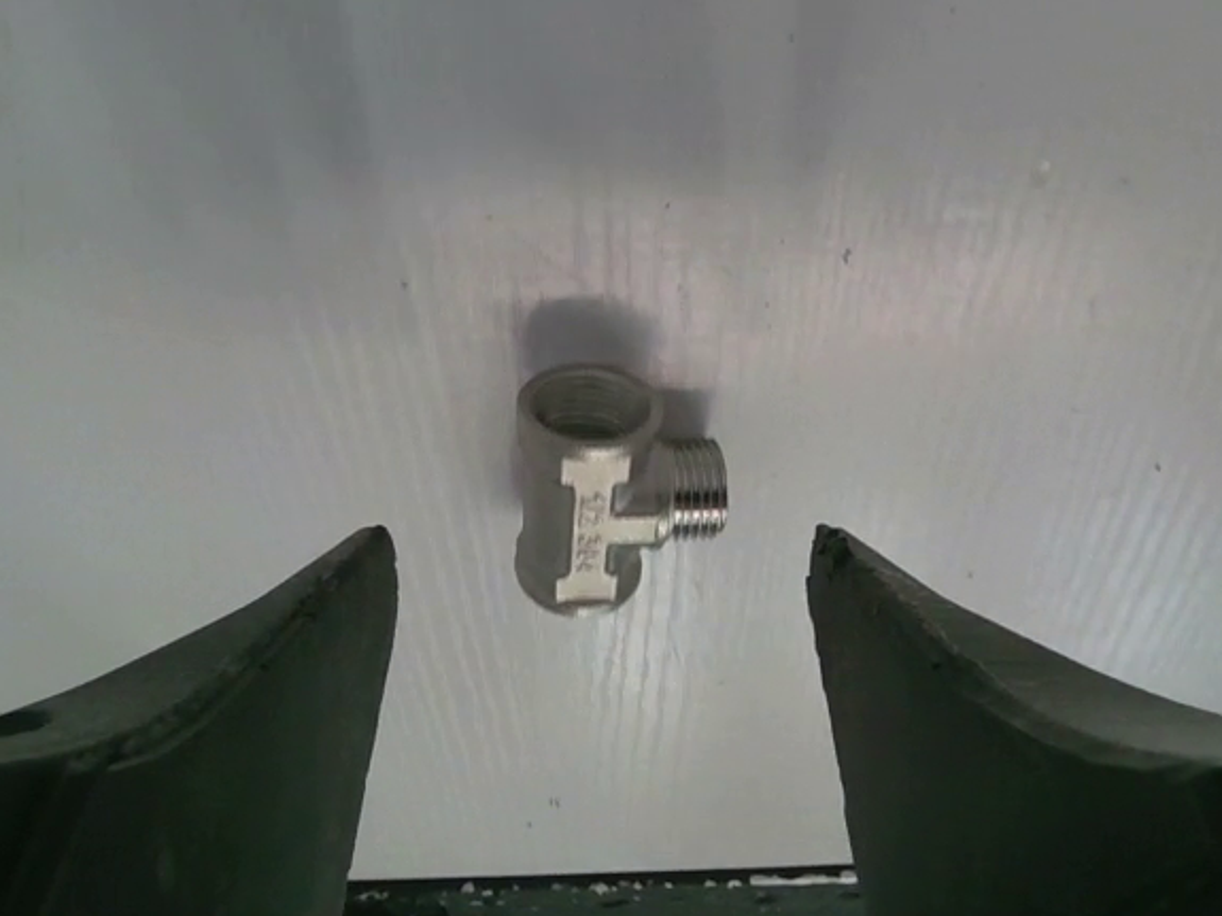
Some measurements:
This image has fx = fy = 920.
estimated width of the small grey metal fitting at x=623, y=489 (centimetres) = 4
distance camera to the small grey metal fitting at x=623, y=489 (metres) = 0.16
